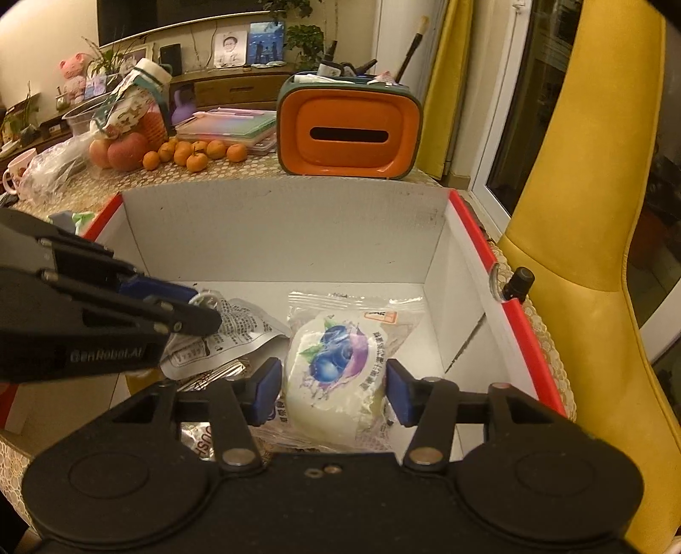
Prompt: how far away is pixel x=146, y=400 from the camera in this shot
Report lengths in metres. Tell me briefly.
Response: In camera coordinates, pixel x=146, y=400 has a depth of 0.07 m.

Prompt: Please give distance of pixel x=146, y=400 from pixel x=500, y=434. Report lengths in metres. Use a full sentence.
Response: The real-world distance between pixel x=146, y=400 and pixel x=500, y=434 is approximately 0.09 m.

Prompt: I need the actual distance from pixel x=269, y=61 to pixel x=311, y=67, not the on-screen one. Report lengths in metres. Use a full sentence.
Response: In the real scene, pixel x=269, y=61 and pixel x=311, y=67 are separated by 0.35 m, point to point.

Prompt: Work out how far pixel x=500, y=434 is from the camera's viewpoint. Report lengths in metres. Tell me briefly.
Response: The camera's distance to pixel x=500, y=434 comes out to 0.06 m.

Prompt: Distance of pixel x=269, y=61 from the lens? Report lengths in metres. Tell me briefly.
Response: Pixel x=269, y=61 sits 1.45 m from the camera.

